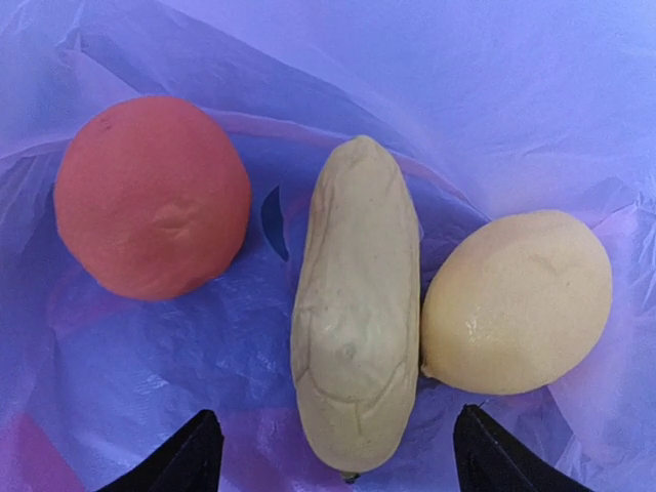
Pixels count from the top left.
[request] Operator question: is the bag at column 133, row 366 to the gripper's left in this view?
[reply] Yep
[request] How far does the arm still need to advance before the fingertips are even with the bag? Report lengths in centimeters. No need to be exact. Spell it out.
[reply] Four centimetres
